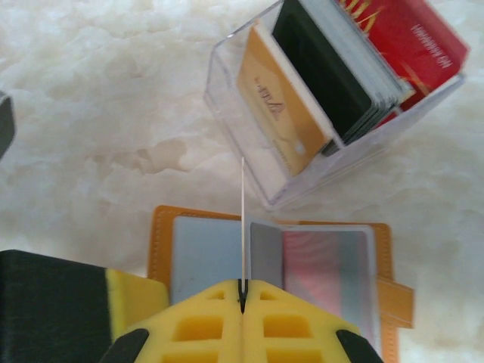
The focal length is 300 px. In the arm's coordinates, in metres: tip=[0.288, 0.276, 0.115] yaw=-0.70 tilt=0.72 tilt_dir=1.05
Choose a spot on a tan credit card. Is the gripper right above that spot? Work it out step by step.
Tan credit card: pixel (283, 105)
Where the gripper would land: (268, 278)
Error right in the picture ≈ 0.014 m
Error up in the picture ≈ 0.102 m
Picture right, in the arm's axes = (cos(yaw), sin(yaw)) = (cos(-0.70), sin(-0.70)) = (0.765, -0.644)
Picture up, in the arm's axes = (-sin(yaw), cos(yaw)) = (0.644, 0.765)
Move = error right · picture right + error up · picture up = 0.014 · (0.765, -0.644) + 0.102 · (0.644, 0.765) = (0.076, 0.069) m
Goal = tip + move = (0.288, 0.276) + (0.076, 0.069) = (0.364, 0.345) m
Distance to move = √(0.076² + 0.069²) = 0.103 m
Lined up (within 0.02 m)? 0.103 ≥ 0.02, so no
